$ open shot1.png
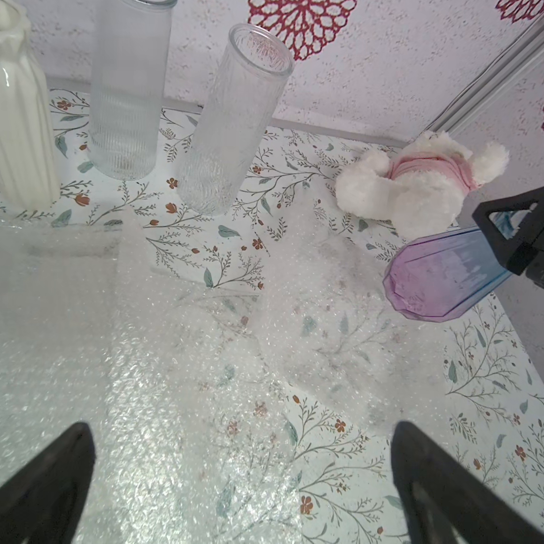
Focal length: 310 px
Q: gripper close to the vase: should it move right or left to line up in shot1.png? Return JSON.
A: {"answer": "left"}
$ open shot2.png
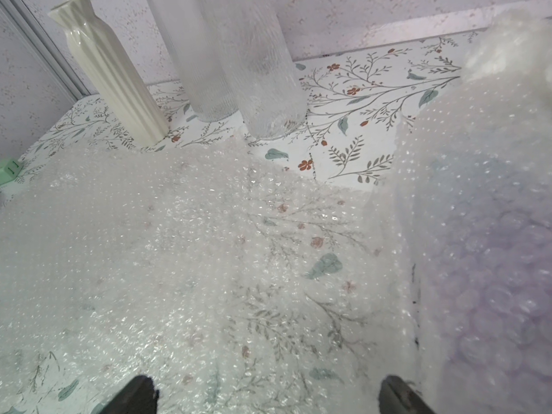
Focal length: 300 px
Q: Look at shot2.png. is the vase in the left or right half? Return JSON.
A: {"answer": "left"}
